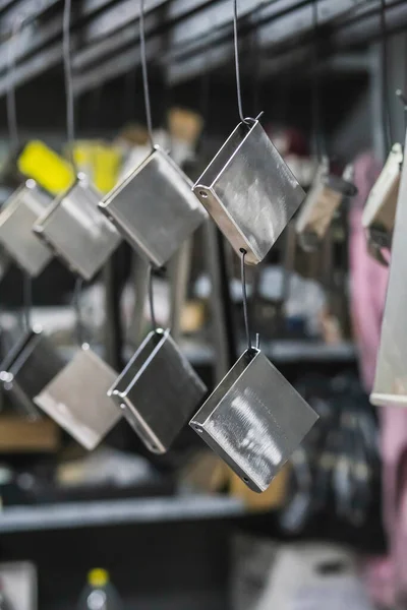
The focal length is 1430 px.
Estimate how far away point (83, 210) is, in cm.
100.8
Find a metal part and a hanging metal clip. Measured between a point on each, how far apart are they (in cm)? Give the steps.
Metal part: at (254, 420), depth ≈ 86.9 cm
Hanging metal clip: at (249, 190), depth ≈ 85.1 cm
Gap across the image ≈ 13.8 cm
Depth gap = 86.9 − 85.1 = 1.8 cm
Distance = √(gap across the image² + depth gap²) = √(13.8² + 1.8²) = 13.9 cm
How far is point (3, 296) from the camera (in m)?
2.01
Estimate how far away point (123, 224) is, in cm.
90.1
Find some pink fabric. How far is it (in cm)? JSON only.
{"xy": [389, 416], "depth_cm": 171.0}
